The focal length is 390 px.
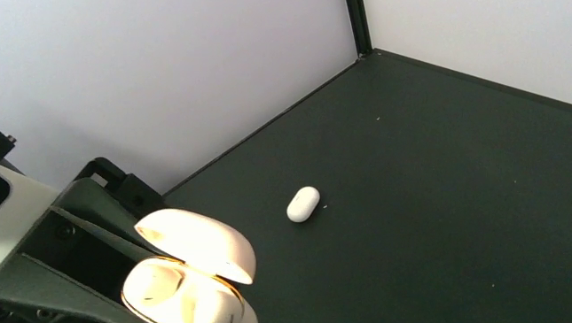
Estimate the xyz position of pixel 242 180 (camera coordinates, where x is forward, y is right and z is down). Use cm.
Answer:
(73.3, -8.3, 3.5)

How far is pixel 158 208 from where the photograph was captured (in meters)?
0.23

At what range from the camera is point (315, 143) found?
29.36 inches

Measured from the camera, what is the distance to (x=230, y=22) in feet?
2.47

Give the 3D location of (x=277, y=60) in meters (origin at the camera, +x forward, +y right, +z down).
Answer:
(0.852, -0.020, -0.227)

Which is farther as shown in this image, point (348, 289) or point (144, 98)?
point (144, 98)

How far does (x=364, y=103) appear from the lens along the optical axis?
0.79 metres

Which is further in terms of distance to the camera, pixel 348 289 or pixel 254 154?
pixel 254 154

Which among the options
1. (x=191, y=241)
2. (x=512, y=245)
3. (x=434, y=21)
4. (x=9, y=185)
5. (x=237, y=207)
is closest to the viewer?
(x=191, y=241)

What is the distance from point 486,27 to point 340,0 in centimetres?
34.6

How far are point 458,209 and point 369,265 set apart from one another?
0.498ft

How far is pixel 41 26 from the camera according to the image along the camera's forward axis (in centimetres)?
57.9

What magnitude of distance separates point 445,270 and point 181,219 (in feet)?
1.44

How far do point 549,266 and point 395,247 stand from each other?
0.586ft

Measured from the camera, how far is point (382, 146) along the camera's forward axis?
0.68 m

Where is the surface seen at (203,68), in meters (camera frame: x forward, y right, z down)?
(0.761, -0.165, -0.187)

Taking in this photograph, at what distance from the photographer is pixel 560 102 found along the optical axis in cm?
63.2

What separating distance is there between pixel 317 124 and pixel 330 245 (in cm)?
29.6

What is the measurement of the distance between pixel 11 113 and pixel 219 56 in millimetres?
375

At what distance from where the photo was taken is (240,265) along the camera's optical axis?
0.440ft

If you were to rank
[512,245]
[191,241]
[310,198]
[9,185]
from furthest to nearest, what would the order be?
[310,198] → [512,245] → [9,185] → [191,241]

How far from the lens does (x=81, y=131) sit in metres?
0.68
